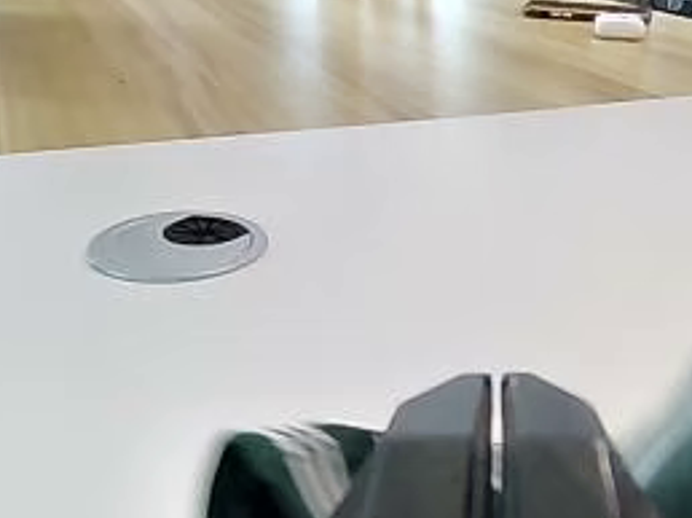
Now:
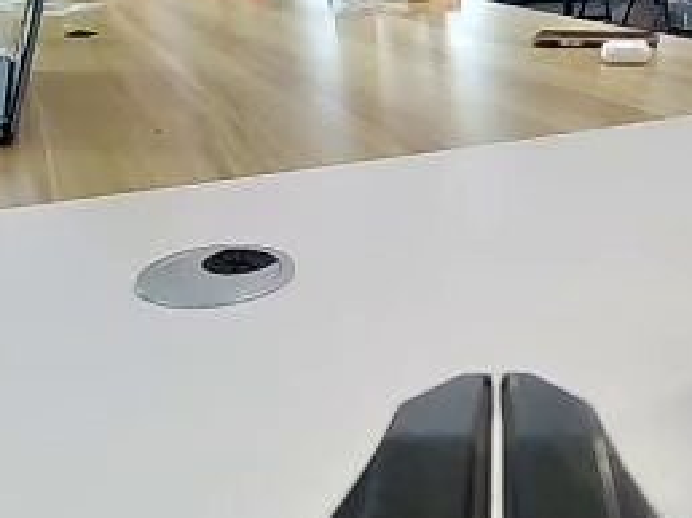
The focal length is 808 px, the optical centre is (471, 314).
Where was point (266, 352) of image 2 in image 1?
[232, 334]
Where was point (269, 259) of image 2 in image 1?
[239, 229]
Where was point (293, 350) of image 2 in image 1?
[262, 333]
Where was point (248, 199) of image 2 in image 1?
[216, 162]
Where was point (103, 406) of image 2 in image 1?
[43, 390]
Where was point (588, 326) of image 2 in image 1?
[586, 318]
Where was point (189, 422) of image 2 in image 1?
[141, 412]
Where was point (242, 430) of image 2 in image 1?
[202, 424]
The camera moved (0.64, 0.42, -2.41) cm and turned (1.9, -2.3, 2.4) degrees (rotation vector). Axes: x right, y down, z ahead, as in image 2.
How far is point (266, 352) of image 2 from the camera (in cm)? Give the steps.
Match in image 1: (232, 334)
Lens distortion: small
With the camera's turn undone = (232, 334) rotated by (-1.9, 2.3, -2.4) degrees = (268, 370)
Disparity in y = 370 - 352 = 18 px
Pixels from centre = 370 - 314 = 56 px
Depth = (focal length * move down - pixels from centre * move ahead) / disparity = (808 * 0.42 - 56 * (-2.41)) / 18 = (339.36 - (-134.96)) / 18 = 474.32 / 18 = 26.4 cm
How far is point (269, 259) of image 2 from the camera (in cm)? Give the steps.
Match in image 1: (239, 229)
Lens distortion: small
With the camera's turn undone = (239, 229) rotated by (-1.9, 2.3, -2.4) degrees = (272, 266)
Disparity in y = 266 - 259 = 7 px, too small to triangulate
Depth ≈ 32.9 cm
